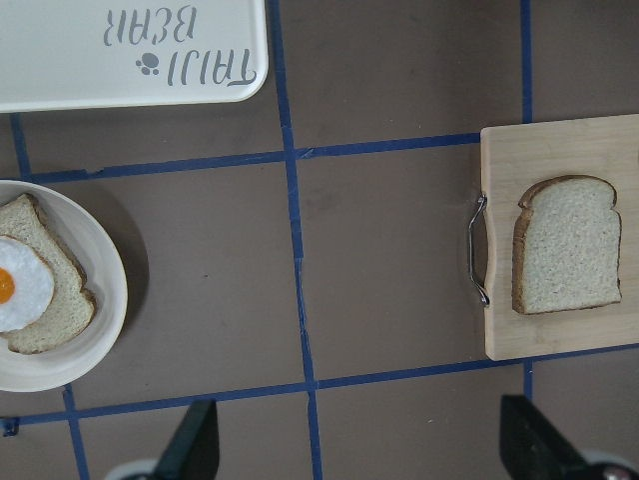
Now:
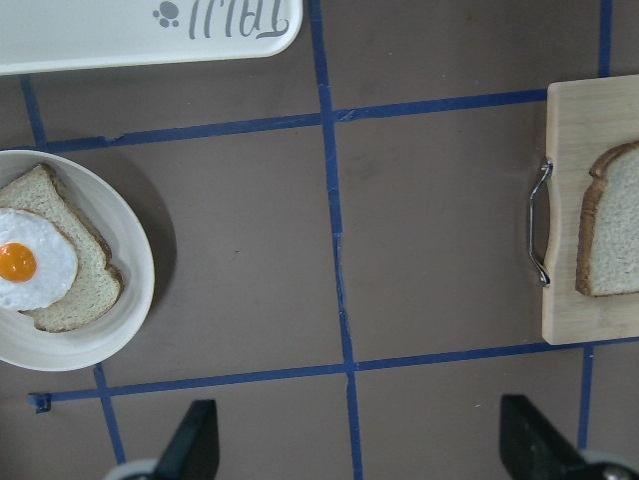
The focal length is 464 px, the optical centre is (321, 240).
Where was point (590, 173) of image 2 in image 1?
[519, 205]
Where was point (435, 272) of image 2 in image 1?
[388, 294]
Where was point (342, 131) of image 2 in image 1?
[303, 167]
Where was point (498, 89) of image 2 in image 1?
[438, 133]
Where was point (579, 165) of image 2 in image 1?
[509, 198]
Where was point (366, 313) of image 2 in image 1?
[326, 333]
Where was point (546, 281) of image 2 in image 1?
[486, 301]
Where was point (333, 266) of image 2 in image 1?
[296, 289]
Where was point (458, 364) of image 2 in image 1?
[412, 381]
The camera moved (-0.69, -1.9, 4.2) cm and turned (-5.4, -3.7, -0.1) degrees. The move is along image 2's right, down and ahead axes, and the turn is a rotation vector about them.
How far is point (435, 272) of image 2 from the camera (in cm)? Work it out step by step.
Same point in image 1: (388, 294)
Lens distortion: small
Corrected for the turn = (388, 294) rotated by (5.4, 3.7, 0.1) degrees = (418, 251)
Shift in y = 251 − 272 = -21 px
Pixels from centre = 251 − 240 = 11 px
Depth = (focal length × move down − pixels from centre × move ahead) / shift = (464 × (-1.9) − 11 × 4.2) / (-21) = (-881.6 − 46.2) / (-21) = -927.8 / (-21) = 44.2 cm
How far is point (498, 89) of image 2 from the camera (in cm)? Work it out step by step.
Same point in image 1: (438, 133)
Lens distortion: small
Corrected for the turn = (438, 133) rotated by (5.4, 3.7, 0.1) degrees = (474, 83)
Shift in x = 474 − 498 = -24 px
Pixels from centre = 474 − 321 = 153 px
Depth = (focal length × move right − pixels from centre × move ahead) / shift = (464 × (-0.69) − 153 × 4.2) / (-24) = (-320.16 − 642.6) / (-24) = -962.76 / (-24) = 40.1 cm
